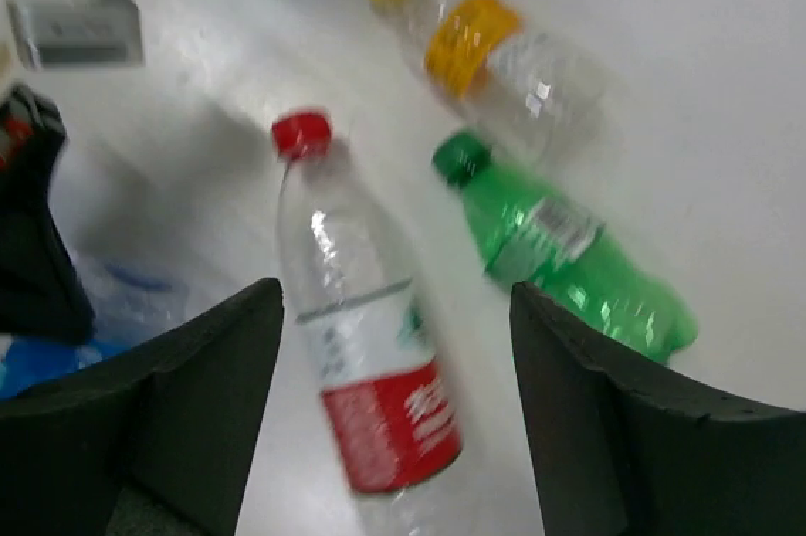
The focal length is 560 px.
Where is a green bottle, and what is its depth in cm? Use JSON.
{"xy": [537, 236], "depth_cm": 26.7}
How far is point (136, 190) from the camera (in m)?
0.324
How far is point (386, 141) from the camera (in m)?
0.328
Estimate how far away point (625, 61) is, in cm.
33.4
